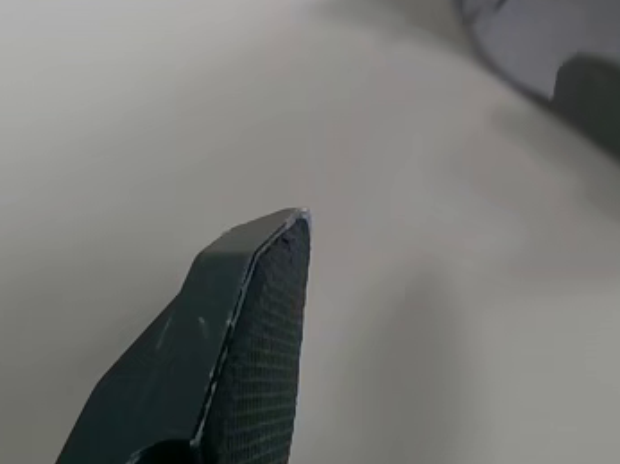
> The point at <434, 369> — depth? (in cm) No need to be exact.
13 cm
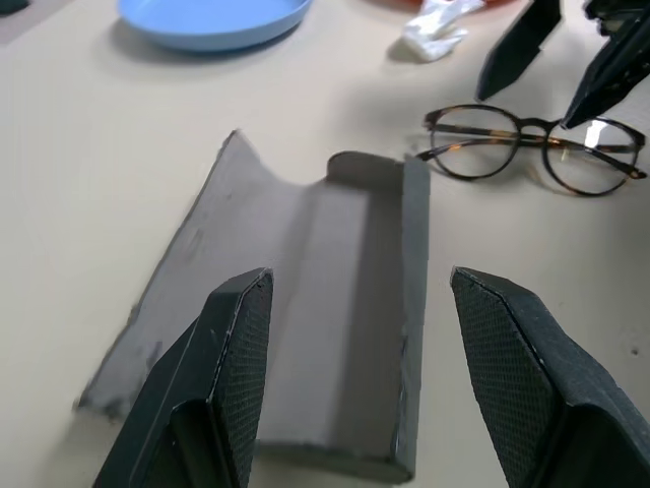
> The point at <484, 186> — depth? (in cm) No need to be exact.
23 cm
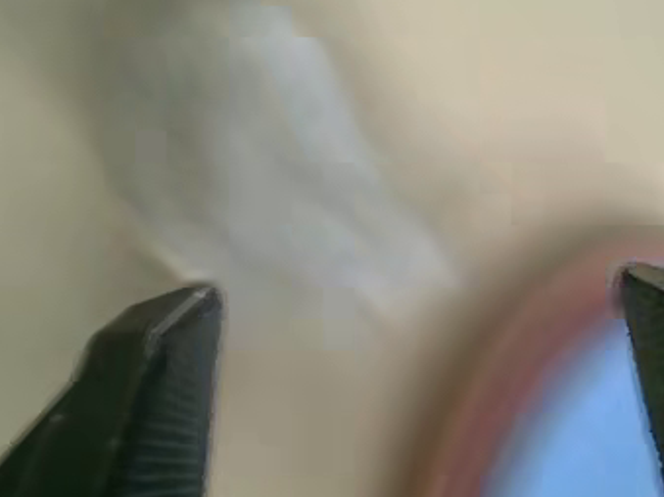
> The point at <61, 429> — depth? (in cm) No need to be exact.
7 cm
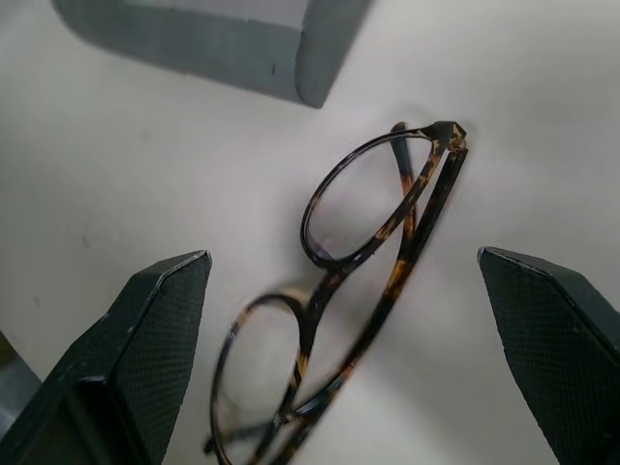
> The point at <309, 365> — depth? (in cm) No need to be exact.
13 cm
